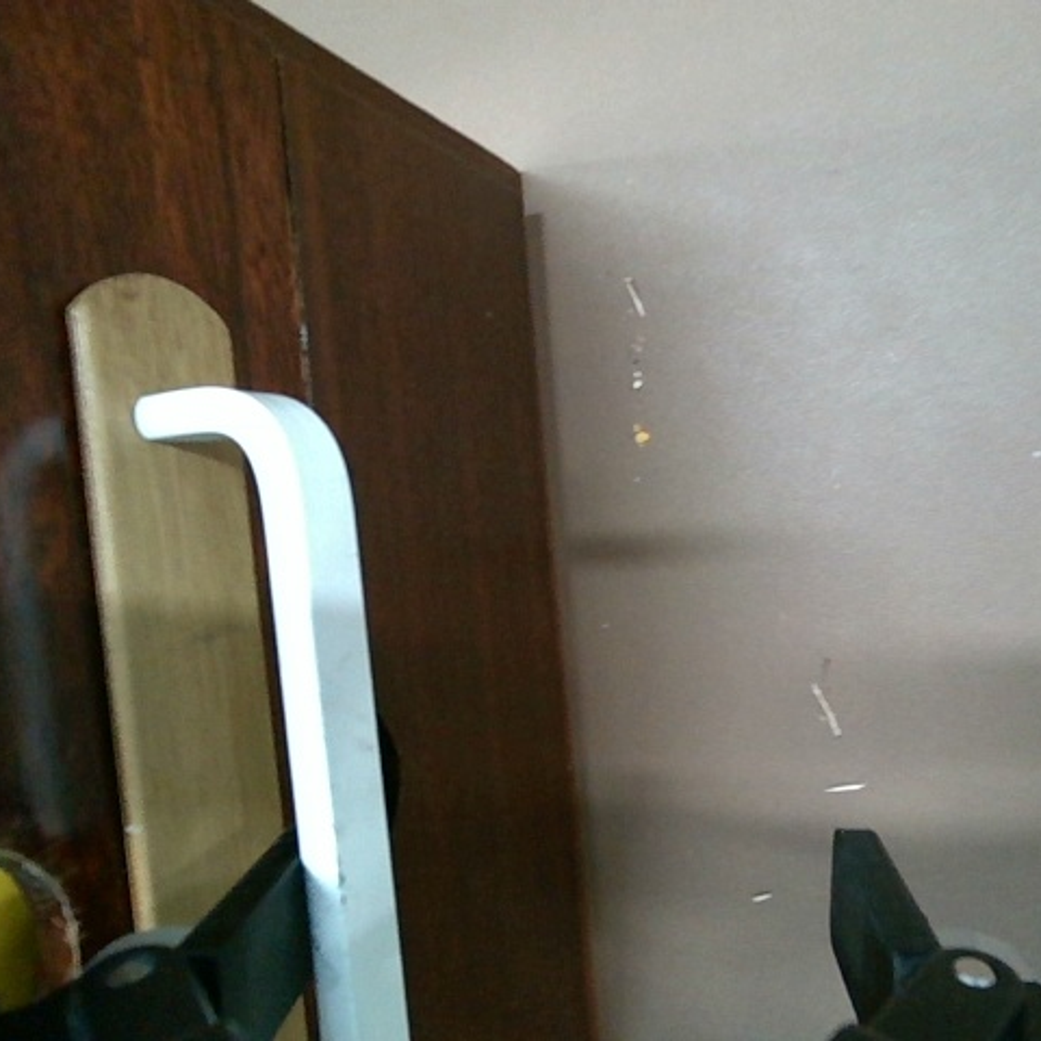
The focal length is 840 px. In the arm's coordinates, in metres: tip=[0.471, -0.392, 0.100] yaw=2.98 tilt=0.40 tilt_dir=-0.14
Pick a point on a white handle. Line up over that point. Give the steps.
White handle: pixel (289, 445)
Where the gripper would land: (743, 694)
Offset right in the image ≈ -0.028 m
Offset up in the image ≈ 0.080 m
Image right, in the arm's axes = (cos(yaw), sin(yaw)) = (cos(2.98), sin(2.98)) = (-0.987, 0.161)
Image up, in the arm's axes = (-sin(yaw), cos(yaw)) = (-0.161, -0.987)
Move = offset right * image right + offset up * image up = -0.028 * (-0.987, 0.161) + 0.080 * (-0.161, -0.987) = (0.015, -0.083) m
Goal = tip + move = (0.471, -0.392) + (0.015, -0.083) = (0.486, -0.475) m
Length of the move = sqrt(0.015^2 + (-0.083)^2) = 0.084 m
Lined up before moving (within 0.02 m)? 0.084 >= 0.02, so no
